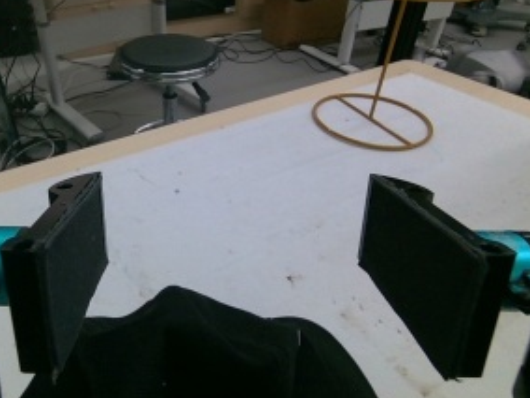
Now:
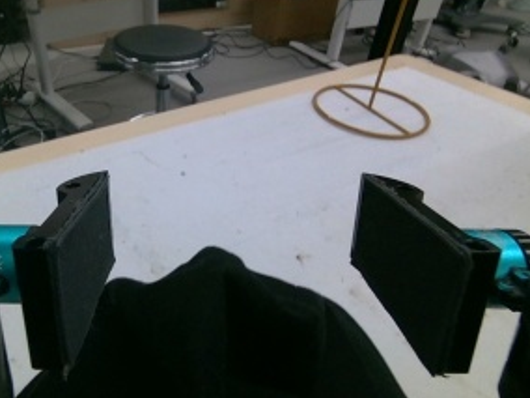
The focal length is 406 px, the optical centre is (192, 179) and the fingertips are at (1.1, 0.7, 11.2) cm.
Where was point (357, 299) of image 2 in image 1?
[348, 323]
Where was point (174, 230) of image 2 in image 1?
[165, 251]
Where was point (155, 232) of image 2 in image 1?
[146, 253]
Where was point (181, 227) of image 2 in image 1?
[173, 247]
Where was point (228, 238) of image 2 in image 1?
[218, 259]
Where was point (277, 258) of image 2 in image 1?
[267, 280]
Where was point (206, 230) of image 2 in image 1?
[197, 251]
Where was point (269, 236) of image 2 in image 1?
[261, 256]
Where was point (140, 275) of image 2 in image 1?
[127, 299]
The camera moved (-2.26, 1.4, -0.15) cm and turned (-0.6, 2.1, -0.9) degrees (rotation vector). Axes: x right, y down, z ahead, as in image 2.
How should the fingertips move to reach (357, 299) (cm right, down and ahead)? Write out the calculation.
Same point in image 1: (348, 323)
Lens distortion: small
With the camera's turn undone = (348, 323) rotated by (0.6, -2.1, 0.9) degrees = (328, 319)
Disparity in x = 328 - 357 = -29 px
Pixels from centre = 328 - 192 = 136 px
Depth = (focal length * move right - pixels from centre * move ahead) / disparity = (406 * (-2.26) - 136 * (-0.15)) / (-29) = (-917.56 - (-20.4)) / (-29) = -897.16 / (-29) = 30.9 cm
Right of the camera: about 12.7 cm
Down from the camera: about 9.3 cm
Offset = (right, down, depth) - fingertips = (12.7, 9.3, 30.9) - (1.1, 0.7, 11.2) = (11.6, 8.6, 19.7) cm
Between the fingers? no
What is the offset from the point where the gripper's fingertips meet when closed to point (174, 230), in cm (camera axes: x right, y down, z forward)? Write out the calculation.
Same point in image 1: (165, 251)
Lens distortion: small
With the camera's turn undone = (165, 251) rotated by (0.6, -2.1, 0.9) degrees = (149, 246)
Disparity in x = 149 - 174 = -25 px
Pixels from centre = 149 - 192 = -43 px
Depth = (focal length * move right - pixels from centre * move ahead) / disparity = (406 * (-2.26) - (-43) * (-0.15)) / (-25) = (-917.56 - 6.45) / (-25) = -924.01 / (-25) = 37.0 cm
Right of the camera = (x - centre x) * depth / focal length = (174 - 192) * 37.0 / 406 = -1.6 cm
Down from the camera = (y - centre y) * depth / focal length = (230 - 179) * 37.0 / 406 = 4.6 cm
Offset = (right, down, depth) - fingertips = (-1.6, 4.6, 37.0) - (1.1, 0.7, 11.2) = (-2.7, 3.9, 25.8) cm
Between the fingers? no
